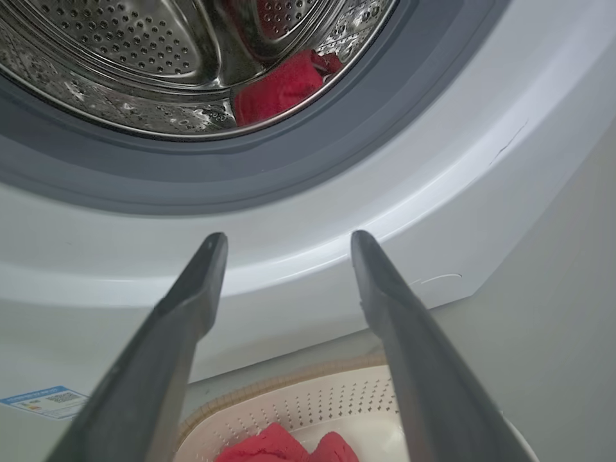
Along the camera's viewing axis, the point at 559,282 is 55 cm out.
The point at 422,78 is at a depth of 20 cm.
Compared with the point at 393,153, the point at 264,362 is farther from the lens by 21 cm.
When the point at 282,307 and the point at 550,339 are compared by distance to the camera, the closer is the point at 282,307.
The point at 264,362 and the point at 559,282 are 51 cm apart.
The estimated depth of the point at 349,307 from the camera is 38 cm.
